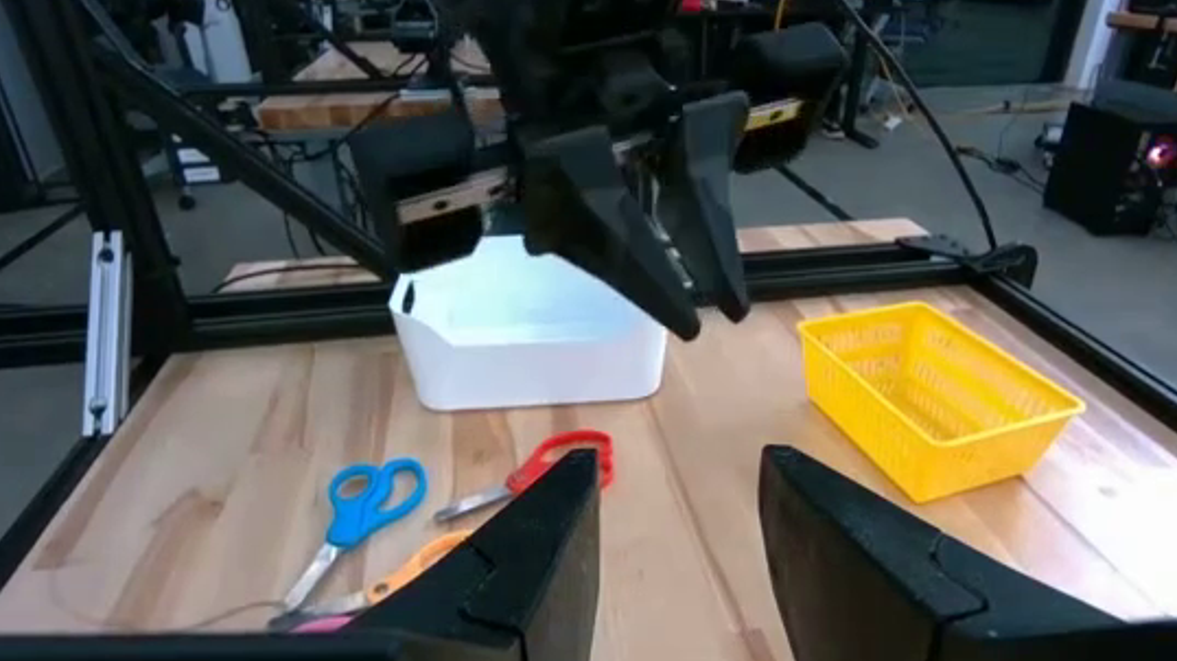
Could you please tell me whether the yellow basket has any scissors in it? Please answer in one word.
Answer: No
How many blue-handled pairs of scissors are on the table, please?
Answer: Just one pair
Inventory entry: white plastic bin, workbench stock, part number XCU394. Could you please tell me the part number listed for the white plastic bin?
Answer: The part number listed for the white plastic bin is XCU394.
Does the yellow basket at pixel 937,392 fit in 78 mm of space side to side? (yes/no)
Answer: no
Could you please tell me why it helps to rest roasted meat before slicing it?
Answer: Resting lets the meat hold on to more of its juices, so it stays moister when sliced.
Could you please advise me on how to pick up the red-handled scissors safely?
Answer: Grip them by the red handle, keeping clear of the blades and pointing the tip away from people.
